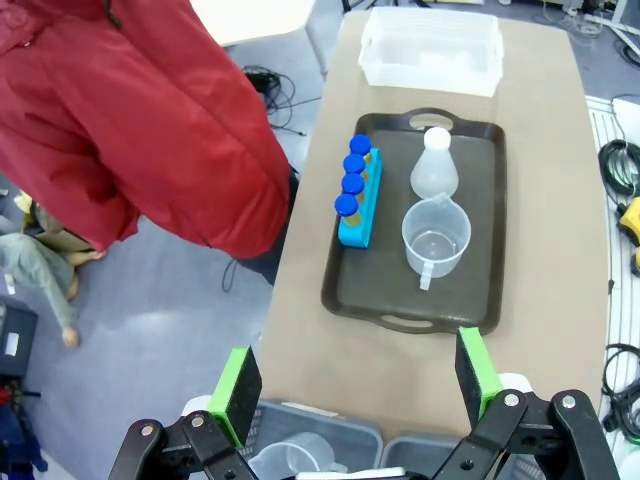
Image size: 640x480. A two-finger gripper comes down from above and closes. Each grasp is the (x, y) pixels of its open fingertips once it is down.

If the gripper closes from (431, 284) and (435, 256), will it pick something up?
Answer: Yes

